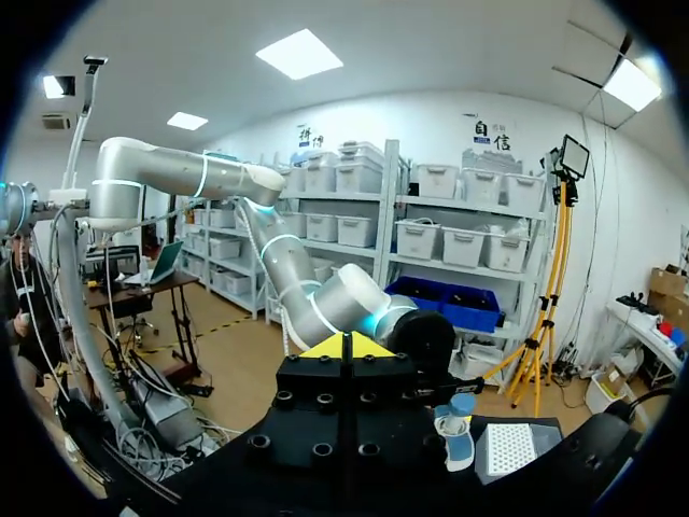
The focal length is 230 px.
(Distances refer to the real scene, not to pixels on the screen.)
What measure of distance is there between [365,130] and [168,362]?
2864 millimetres

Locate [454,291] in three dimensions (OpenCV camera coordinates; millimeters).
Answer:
(919, 345, 1808)

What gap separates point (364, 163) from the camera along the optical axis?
167.1 cm

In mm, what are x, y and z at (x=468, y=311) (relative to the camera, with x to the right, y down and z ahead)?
(787, 395, 1311)

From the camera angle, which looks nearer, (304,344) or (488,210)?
(304,344)

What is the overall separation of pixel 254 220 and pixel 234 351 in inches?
65.65

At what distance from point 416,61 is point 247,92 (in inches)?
75.95

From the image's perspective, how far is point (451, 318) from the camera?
1375 mm

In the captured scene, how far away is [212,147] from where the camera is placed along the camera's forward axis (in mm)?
3560

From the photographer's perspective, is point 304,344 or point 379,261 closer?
point 304,344

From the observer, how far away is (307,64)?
154.2 centimetres

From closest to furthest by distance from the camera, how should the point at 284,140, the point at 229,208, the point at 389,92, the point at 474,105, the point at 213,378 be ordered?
the point at 213,378 < the point at 474,105 < the point at 389,92 < the point at 284,140 < the point at 229,208

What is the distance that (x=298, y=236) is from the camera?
206.9 centimetres

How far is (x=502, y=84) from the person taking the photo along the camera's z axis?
1305 mm

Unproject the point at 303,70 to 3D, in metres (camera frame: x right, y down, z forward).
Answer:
(-0.445, -1.747, 1.646)

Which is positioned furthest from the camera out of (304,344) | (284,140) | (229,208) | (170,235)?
(170,235)

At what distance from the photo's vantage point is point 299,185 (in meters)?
1.978

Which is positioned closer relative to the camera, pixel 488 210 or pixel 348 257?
pixel 488 210

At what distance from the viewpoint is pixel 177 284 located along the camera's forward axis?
1.061m

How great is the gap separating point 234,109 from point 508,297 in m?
3.966

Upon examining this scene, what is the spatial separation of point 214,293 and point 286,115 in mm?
2714

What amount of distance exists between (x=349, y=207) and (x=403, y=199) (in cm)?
78.3

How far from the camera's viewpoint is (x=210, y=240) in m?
2.728
